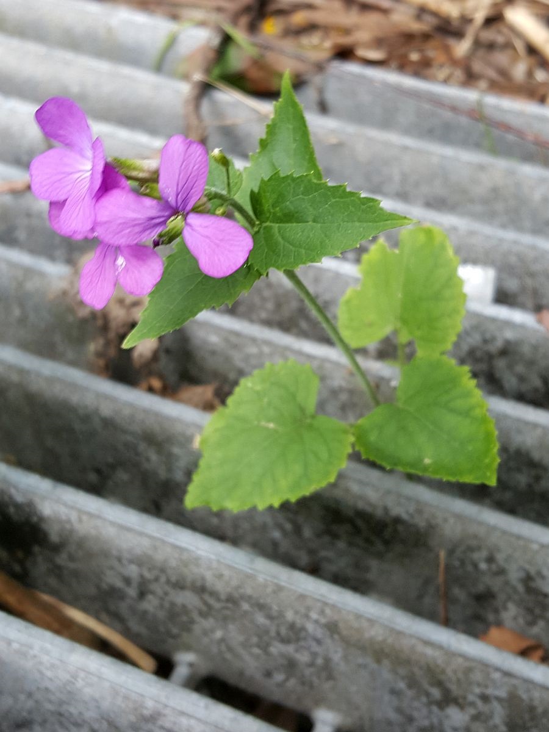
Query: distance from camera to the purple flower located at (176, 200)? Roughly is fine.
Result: 20 cm
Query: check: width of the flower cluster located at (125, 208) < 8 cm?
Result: yes
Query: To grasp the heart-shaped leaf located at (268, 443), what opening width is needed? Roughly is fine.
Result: 3 cm
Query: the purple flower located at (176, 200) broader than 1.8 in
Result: no
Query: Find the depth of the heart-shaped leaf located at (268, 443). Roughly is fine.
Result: 25 cm
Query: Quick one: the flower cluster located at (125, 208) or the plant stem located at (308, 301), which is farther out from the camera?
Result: the plant stem
